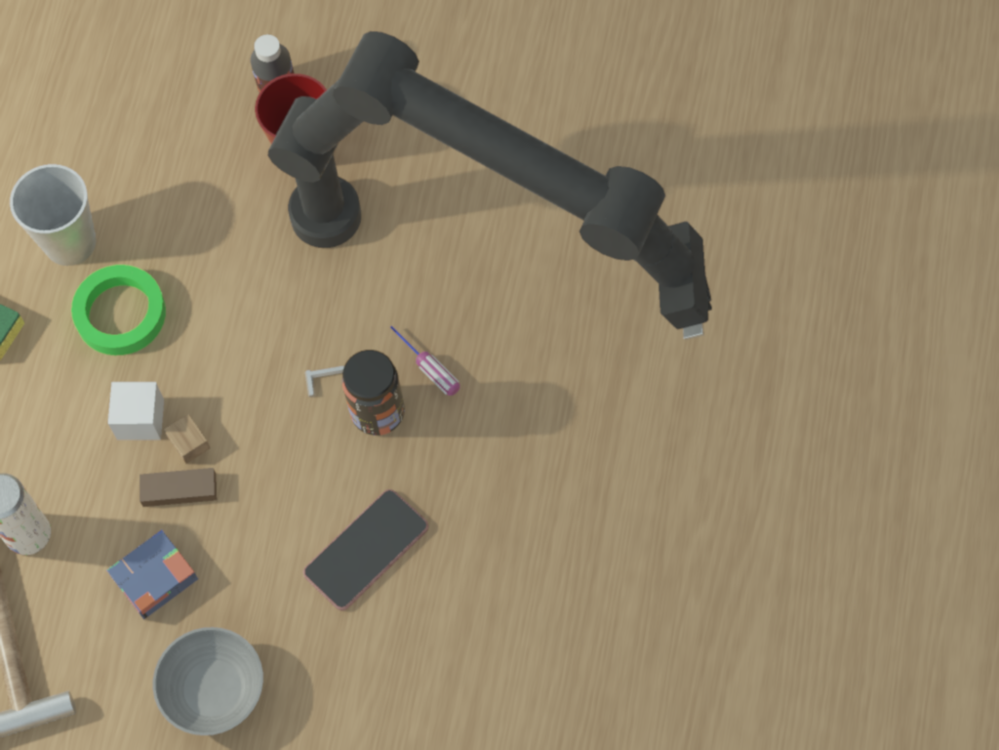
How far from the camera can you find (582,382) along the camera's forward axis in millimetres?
2491

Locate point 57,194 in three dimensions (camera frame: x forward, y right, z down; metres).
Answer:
(2.550, -0.531, -0.216)

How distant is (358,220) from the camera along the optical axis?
256.6 cm

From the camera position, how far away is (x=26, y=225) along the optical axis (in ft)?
8.266

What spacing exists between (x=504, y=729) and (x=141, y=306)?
2.225 ft

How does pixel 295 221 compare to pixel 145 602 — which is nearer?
pixel 145 602

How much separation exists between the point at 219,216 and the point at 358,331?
0.235 metres

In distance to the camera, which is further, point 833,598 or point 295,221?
point 295,221

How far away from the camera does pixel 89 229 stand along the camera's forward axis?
2.531m

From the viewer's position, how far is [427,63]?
2.669 m

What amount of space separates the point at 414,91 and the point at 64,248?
0.568 meters

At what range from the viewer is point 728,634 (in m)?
2.365

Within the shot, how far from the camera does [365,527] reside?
2422mm

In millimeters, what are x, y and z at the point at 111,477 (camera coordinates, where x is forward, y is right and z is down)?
(2467, -450, 118)

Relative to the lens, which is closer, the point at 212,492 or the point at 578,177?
the point at 578,177

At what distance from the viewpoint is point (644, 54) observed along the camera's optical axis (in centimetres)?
266.3

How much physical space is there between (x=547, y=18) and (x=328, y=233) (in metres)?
0.415

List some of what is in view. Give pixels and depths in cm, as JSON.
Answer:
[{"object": "screwdriver", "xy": [434, 369], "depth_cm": 248.3}, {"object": "block", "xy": [186, 438], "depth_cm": 245.5}]
